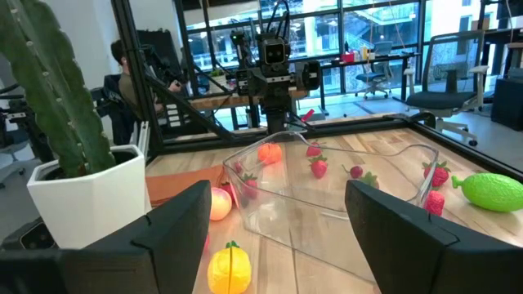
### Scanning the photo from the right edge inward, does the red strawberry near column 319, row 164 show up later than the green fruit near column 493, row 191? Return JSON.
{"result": "yes"}

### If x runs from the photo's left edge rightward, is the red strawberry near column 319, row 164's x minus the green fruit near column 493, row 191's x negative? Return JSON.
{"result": "yes"}

